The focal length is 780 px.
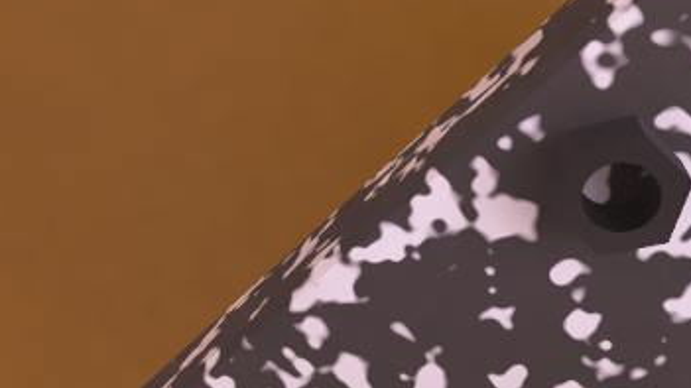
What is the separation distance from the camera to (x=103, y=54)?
108.2cm

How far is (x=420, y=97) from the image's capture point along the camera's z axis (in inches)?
40.45

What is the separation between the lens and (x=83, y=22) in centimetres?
106.7

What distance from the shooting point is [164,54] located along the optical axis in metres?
1.07

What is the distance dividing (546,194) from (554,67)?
2.3 centimetres

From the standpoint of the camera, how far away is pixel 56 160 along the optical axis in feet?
3.83

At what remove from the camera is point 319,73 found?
1038 mm

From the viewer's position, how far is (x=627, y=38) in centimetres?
12.4

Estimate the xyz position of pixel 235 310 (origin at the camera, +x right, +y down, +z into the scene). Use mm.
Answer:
(-26, 27, 187)

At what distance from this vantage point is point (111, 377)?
1324 mm

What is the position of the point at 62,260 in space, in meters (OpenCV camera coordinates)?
(-0.443, 0.103, 1.243)
